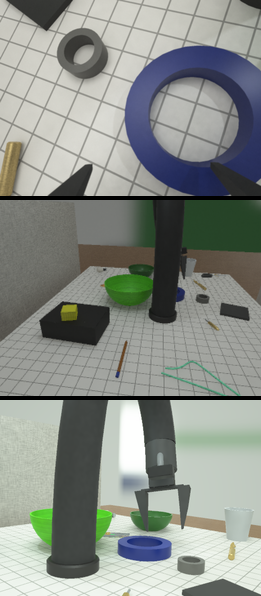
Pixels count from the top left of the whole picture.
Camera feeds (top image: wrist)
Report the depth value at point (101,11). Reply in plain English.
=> Close to 0.192 meters.
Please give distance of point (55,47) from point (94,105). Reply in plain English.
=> Around 0.086 meters, point to point.
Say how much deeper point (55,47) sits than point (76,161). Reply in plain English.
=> Roughly 0.032 meters.
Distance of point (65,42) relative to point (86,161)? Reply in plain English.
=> 0.120 meters or so.
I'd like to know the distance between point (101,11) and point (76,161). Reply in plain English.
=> That's roughly 0.163 meters.
